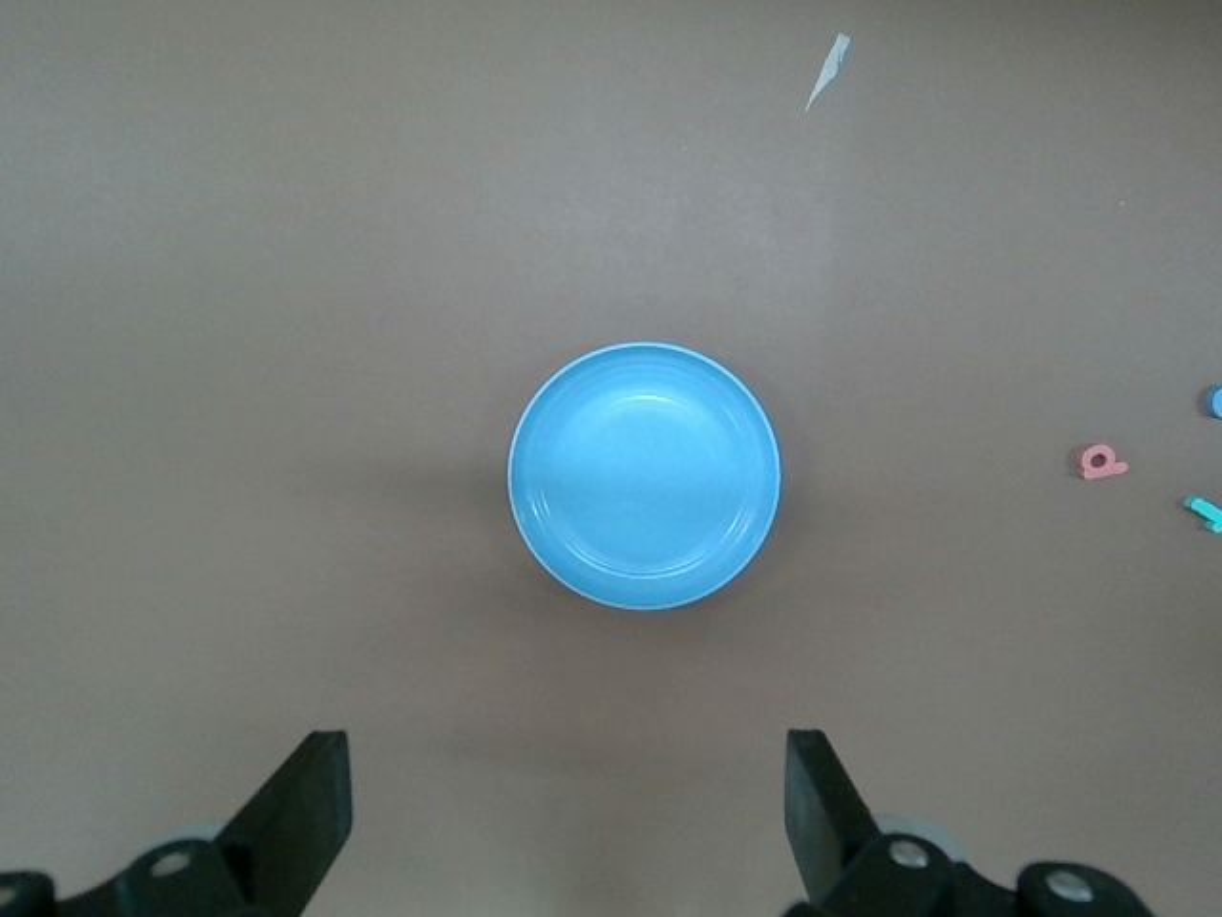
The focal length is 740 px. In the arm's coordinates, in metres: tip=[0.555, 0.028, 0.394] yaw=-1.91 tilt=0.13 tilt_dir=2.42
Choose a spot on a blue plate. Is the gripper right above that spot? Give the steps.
Blue plate: at (642, 453)
Spot straight below the gripper: (628, 441)
Offset right in the image: about 0.010 m
Offset up in the image: about -0.009 m
Image right, in the arm's axes = (cos(yaw), sin(yaw)) = (cos(-1.91), sin(-1.91)) = (-0.333, -0.943)
Image up, in the arm's axes = (-sin(yaw), cos(yaw)) = (0.943, -0.333)
Move = offset right * image right + offset up * image up = 0.010 * (-0.333, -0.943) + (-0.009) * (0.943, -0.333) = (-0.012, -0.006) m
New position = tip + move = (0.555, 0.028) + (-0.012, -0.006) = (0.543, 0.022) m
Distance to move = sqrt((-0.012)^2 + (-0.006)^2) = 0.013 m
Lined up (within 0.02 m)? 0.013 < 0.02, so yes
